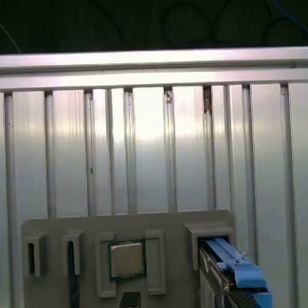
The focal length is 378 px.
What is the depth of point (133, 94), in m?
0.382
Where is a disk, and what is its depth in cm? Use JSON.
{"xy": [234, 267], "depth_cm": 22.9}
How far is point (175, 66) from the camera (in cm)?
38.7
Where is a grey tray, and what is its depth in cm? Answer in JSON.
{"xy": [145, 221], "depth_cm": 36.8}
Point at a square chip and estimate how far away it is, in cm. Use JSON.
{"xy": [127, 260], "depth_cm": 35.8}
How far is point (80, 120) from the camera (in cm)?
37.8
